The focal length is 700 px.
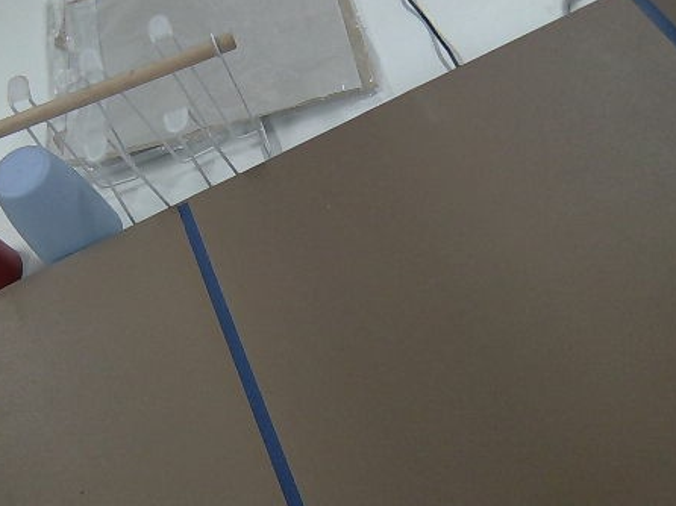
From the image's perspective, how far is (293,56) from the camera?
753 millimetres

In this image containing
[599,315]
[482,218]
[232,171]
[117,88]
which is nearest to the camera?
[599,315]

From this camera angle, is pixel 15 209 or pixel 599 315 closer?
pixel 599 315

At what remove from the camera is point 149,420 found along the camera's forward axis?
0.50m

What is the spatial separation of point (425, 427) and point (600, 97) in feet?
0.94

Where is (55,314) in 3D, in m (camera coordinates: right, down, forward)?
(-0.228, 0.049, 0.555)

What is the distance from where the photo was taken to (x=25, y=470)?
50.0 cm

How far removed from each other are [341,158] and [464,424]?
0.23 metres

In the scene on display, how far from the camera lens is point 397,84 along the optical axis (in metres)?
0.72

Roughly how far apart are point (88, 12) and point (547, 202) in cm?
62.2

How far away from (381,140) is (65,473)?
1.143 feet

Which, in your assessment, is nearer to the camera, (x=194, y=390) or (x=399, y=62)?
(x=194, y=390)

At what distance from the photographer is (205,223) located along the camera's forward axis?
56.8cm

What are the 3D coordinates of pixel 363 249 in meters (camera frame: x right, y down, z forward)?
(0.019, -0.003, 0.530)

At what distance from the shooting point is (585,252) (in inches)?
19.57

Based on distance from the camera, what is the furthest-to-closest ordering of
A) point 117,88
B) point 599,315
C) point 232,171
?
point 232,171
point 117,88
point 599,315

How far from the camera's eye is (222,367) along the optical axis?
0.51 metres

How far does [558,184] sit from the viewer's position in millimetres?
525

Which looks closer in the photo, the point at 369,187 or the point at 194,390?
the point at 194,390

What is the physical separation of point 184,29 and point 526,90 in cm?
42.0

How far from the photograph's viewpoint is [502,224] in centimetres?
51.8

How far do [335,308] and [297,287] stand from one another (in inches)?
1.36

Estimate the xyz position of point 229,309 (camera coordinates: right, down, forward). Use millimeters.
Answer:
(-82, 43, 528)
